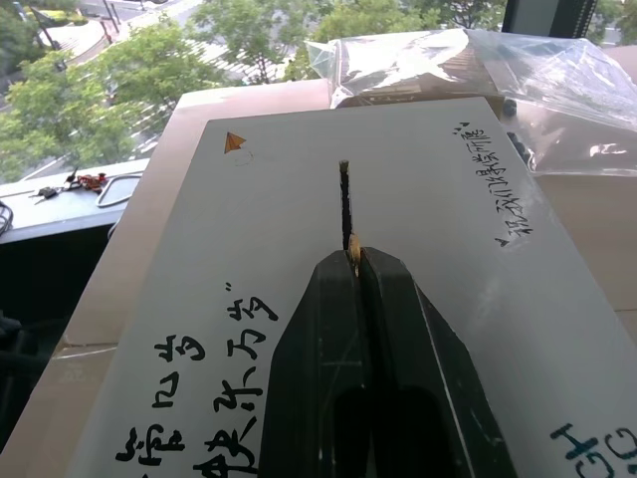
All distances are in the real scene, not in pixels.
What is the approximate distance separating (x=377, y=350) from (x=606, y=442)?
0.06 m

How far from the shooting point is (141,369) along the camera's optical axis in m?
0.10

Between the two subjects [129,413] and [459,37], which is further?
[459,37]

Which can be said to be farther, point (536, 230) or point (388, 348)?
point (536, 230)

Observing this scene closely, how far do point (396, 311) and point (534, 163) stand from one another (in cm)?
32.1

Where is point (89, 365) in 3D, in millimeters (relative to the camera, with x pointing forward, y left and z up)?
(240, 144, -78)

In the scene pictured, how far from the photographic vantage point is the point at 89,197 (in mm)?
885

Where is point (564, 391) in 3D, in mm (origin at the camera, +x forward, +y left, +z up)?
(89, -57, -35)

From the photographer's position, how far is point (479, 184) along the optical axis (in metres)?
0.13

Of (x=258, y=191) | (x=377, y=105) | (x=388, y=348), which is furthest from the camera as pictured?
(x=377, y=105)

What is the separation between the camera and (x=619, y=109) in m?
0.35

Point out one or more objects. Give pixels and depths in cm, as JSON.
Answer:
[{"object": "gold coin", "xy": [351, 253], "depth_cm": 9.1}]

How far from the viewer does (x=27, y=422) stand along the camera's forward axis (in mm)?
217

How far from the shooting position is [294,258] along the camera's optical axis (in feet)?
0.37

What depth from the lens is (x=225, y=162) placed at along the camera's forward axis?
0.506 ft

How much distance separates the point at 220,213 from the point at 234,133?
7.5cm

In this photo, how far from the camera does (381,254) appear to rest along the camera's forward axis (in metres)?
0.09

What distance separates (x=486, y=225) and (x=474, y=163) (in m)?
0.03
